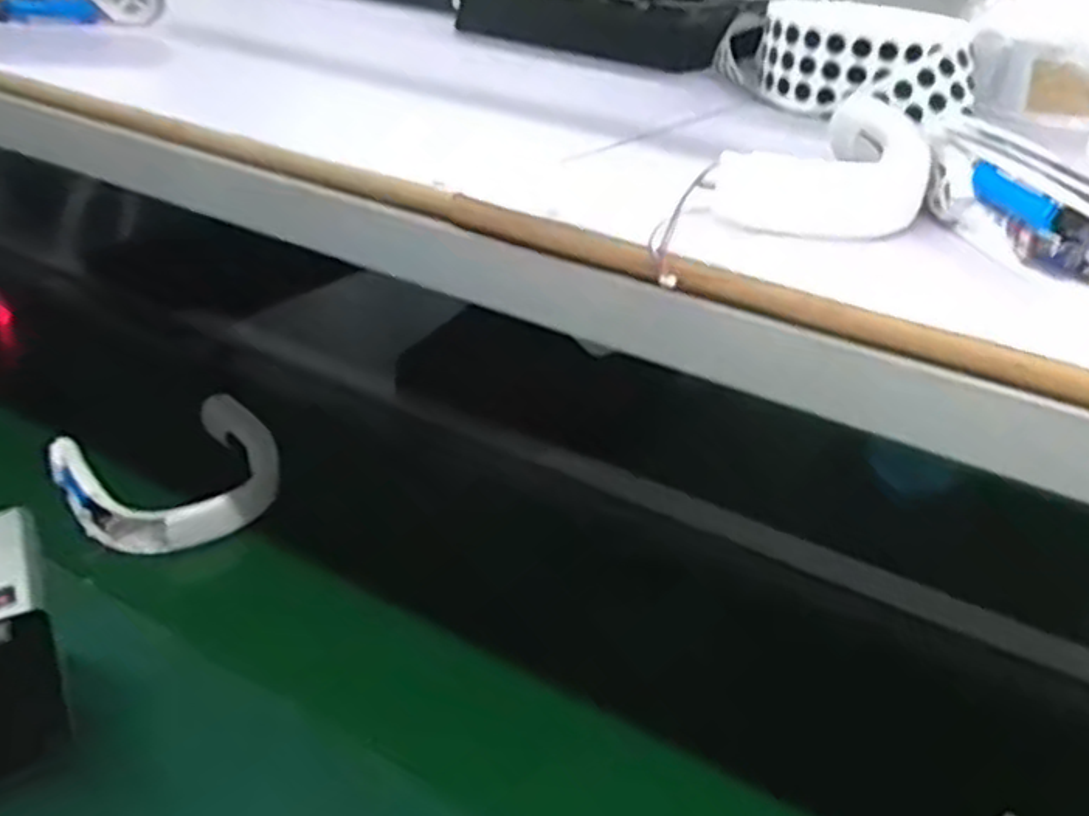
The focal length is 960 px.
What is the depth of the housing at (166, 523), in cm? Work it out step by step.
Opposite edges: (67, 506), (278, 448)
True size ≈ 22.0 cm
Size in the image = √((278 − 67)² + (506 − 448)²) = 219 px
Distance from the camera = focal length × true size / size in the image = 960 × 22.0 / 219 = 96.4 cm
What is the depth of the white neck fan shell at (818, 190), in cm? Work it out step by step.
Opposite edges: (709, 171), (929, 181)
True size ≈ 13.1 cm
Size in the image = √((929 − 709)² + (181 − 171)²) = 220 px
Distance from the camera = focal length × true size / size in the image = 960 × 13.1 / 220 = 57.2 cm
